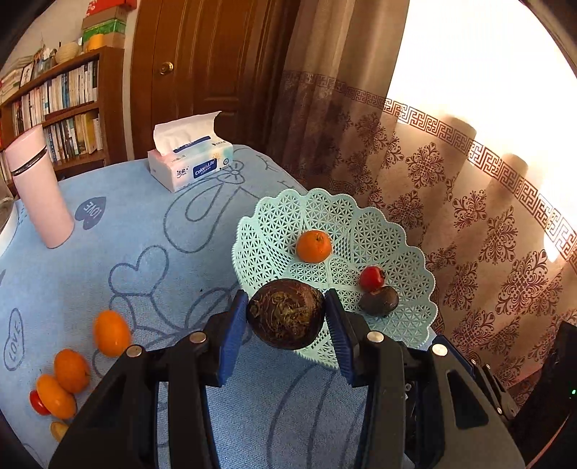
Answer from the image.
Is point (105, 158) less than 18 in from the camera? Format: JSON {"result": false}
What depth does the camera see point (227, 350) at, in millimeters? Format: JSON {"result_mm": 73}
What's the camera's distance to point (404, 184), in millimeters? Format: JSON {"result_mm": 569}
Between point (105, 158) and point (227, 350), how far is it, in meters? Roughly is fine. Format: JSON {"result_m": 1.14}
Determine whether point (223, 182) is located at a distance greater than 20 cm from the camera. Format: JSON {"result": true}
